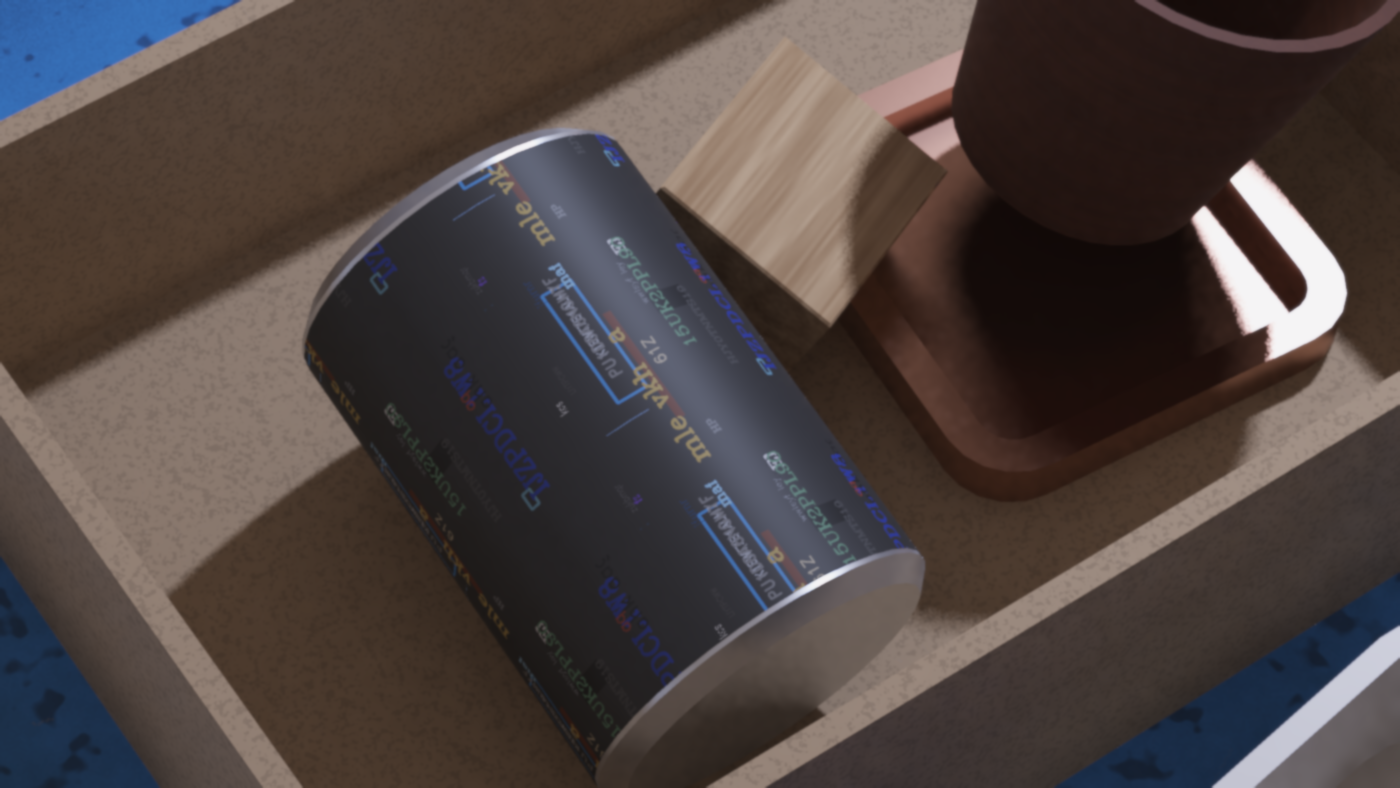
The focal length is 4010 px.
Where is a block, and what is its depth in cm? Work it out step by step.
Position in the image: (797, 197)
Opposite edges: (703, 135), (870, 273)
Size in the image = sqrt((870 - 703)^2 + (273 - 135)^2) = 217 px
Actual size: about 4.3 cm
Depth = focal length * actual size / size in the image = 4010 * 4.3 / 217 = 79.5 cm
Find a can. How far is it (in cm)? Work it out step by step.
Position in the image: (609, 459)
Opposite edges: (449, 571), (763, 340)
Size in the image = sqrt((763 - 449)^2 + (571 - 340)^2) = 390 px
Actual size: about 7.3 cm
Depth = focal length * actual size / size in the image = 4010 * 7.3 / 390 = 75.1 cm
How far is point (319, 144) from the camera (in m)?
0.83
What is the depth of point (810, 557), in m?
0.72
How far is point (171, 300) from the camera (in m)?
0.83
